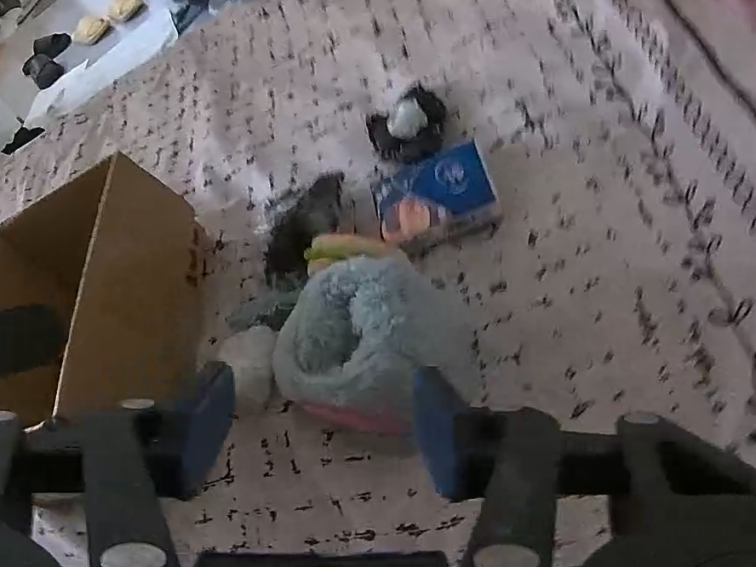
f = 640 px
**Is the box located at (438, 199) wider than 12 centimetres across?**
No.

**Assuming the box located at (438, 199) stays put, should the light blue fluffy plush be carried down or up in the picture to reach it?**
up

